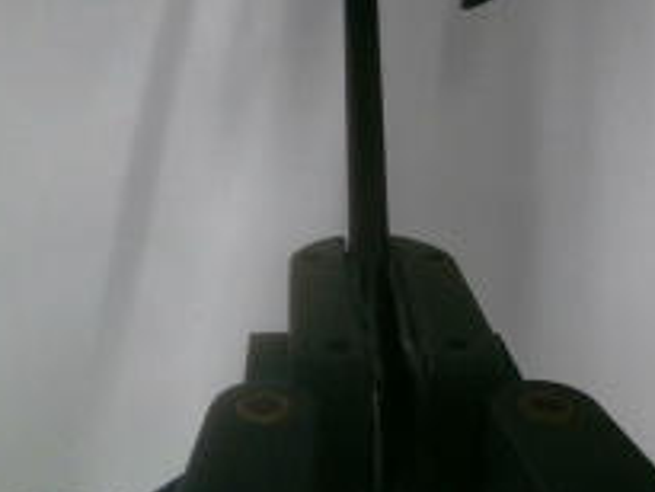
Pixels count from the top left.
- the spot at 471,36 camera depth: 18.6 centimeters
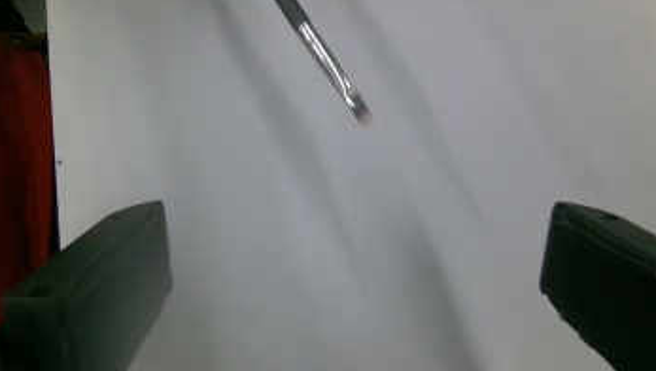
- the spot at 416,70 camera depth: 18.7 centimeters
